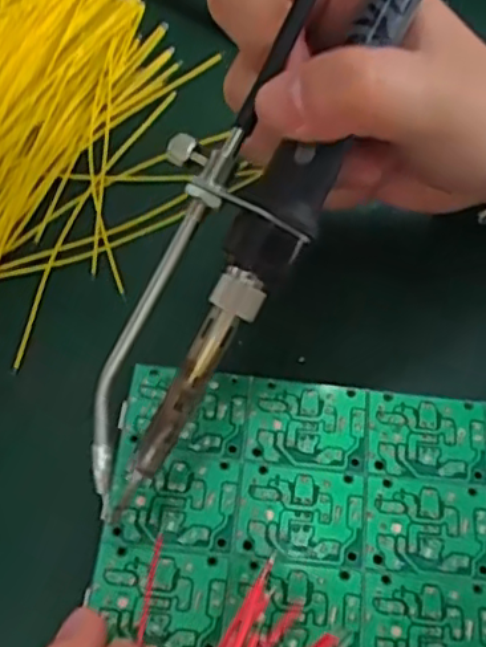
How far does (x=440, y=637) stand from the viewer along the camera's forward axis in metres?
0.198

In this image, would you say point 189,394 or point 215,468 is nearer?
point 189,394

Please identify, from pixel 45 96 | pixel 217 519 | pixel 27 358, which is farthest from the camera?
pixel 45 96

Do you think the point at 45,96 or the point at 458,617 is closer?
the point at 458,617

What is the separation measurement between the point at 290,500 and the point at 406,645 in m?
0.046

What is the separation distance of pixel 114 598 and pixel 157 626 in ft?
0.043

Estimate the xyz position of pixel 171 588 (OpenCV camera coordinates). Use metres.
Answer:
(-0.018, 0.068, 0.202)

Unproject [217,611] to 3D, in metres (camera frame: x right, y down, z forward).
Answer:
(-0.006, 0.074, 0.200)

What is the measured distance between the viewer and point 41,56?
0.299 meters

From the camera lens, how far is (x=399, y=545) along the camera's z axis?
0.208m

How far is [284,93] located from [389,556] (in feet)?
0.407

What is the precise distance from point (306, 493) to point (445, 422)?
47 mm

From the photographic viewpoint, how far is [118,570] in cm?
20.4

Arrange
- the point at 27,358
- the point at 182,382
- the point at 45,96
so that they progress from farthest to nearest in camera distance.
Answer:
the point at 45,96, the point at 27,358, the point at 182,382

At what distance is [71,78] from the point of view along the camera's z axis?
29.9 cm

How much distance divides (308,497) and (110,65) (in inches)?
7.49

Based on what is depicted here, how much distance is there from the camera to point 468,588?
0.203 metres

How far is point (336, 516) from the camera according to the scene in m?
0.212

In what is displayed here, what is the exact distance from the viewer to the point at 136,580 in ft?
0.666

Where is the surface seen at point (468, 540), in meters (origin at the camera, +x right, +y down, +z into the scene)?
(0.061, 0.059, 0.209)

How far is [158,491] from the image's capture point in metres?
0.214

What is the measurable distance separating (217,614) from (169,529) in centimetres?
2.5
